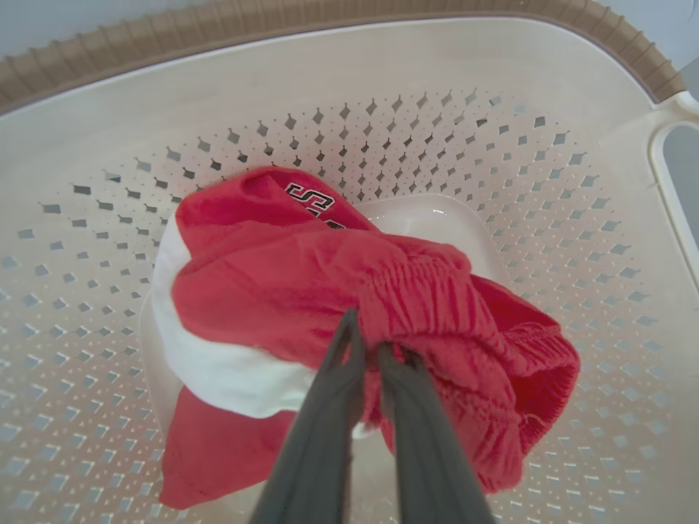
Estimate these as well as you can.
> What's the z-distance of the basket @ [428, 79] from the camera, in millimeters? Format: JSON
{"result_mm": 145}
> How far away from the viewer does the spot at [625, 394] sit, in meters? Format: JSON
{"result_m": 0.149}
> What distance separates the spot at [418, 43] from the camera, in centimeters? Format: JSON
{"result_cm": 12.7}
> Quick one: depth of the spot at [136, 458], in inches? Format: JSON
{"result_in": 8.0}
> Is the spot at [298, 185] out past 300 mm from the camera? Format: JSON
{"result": false}
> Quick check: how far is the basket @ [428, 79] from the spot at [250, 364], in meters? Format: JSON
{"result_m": 0.131}
